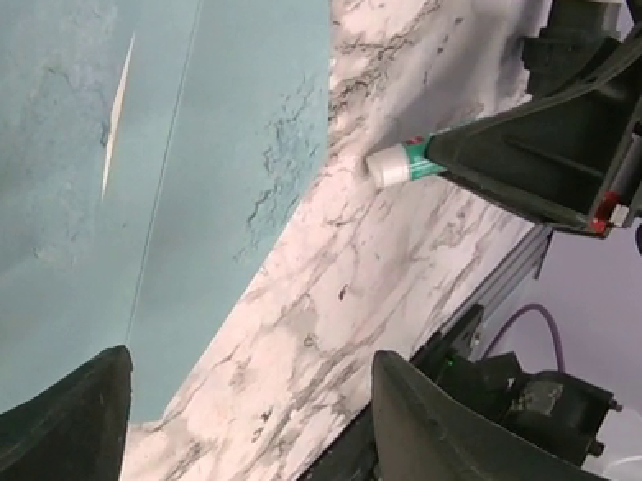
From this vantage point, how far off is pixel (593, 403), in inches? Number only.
20.7
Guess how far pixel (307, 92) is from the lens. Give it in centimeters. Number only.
25.5
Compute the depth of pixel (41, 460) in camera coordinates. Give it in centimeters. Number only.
8.6
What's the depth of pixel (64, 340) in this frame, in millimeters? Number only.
191
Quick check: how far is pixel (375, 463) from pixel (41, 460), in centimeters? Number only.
50.7
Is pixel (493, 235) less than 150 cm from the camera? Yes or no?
Yes.
